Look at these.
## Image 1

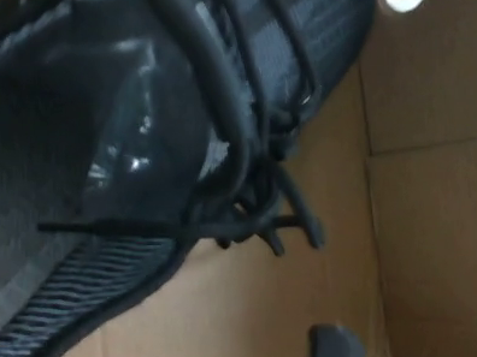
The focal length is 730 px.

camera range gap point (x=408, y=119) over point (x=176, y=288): 5 cm
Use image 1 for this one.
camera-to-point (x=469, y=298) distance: 31 cm
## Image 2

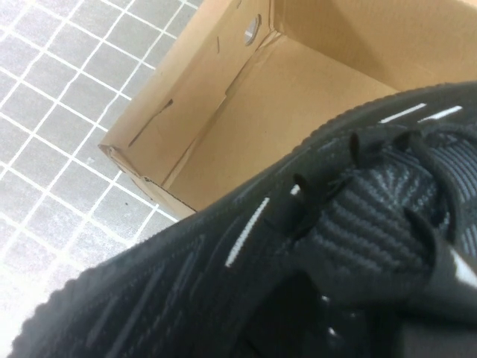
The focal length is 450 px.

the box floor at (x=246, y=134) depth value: 41 cm
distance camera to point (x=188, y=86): 34 cm
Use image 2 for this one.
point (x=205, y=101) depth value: 38 cm
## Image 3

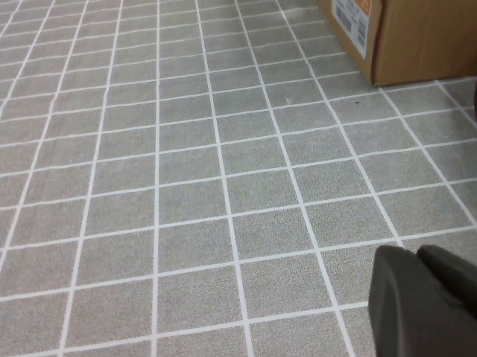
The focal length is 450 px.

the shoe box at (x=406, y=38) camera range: 36 cm
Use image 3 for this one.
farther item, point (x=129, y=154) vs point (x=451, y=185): Point (x=129, y=154)
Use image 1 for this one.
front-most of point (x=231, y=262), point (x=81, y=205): Point (x=81, y=205)
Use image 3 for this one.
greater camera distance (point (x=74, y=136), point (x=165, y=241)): Point (x=74, y=136)
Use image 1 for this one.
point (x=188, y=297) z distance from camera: 28 cm
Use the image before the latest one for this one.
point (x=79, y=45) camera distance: 46 cm
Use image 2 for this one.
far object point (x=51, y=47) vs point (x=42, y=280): Point (x=51, y=47)
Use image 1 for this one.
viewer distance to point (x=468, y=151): 31 cm
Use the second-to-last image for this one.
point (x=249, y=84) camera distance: 43 cm
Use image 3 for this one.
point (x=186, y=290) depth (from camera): 26 cm
